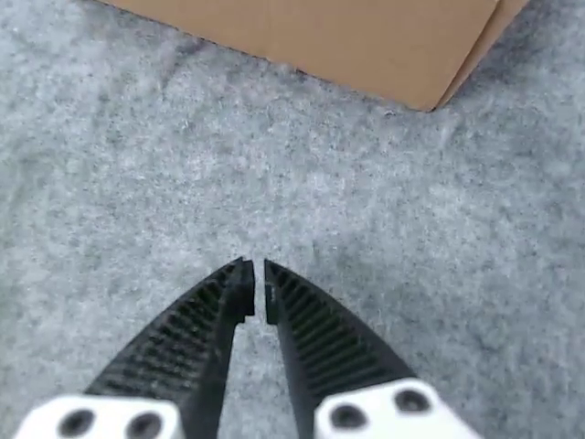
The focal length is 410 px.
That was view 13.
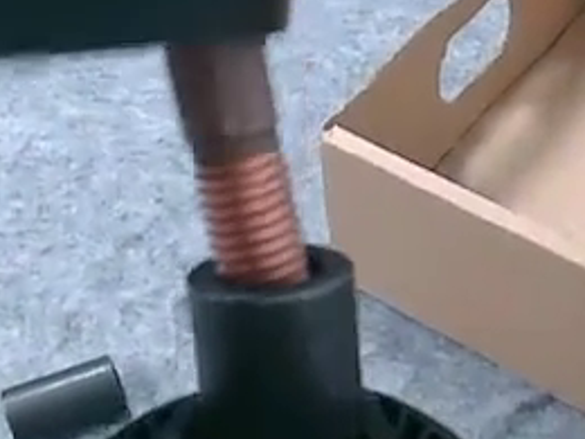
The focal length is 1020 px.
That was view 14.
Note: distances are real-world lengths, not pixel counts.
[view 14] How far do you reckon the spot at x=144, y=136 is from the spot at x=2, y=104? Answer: about 69 mm
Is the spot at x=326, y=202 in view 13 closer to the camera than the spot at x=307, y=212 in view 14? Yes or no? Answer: yes
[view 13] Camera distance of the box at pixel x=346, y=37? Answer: about 158 mm
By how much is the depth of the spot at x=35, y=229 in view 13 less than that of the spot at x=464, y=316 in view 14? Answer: 140 mm
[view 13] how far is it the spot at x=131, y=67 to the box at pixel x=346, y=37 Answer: about 97 mm
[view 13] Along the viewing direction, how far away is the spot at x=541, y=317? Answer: about 150 mm
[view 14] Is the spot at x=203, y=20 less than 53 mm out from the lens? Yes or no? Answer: no
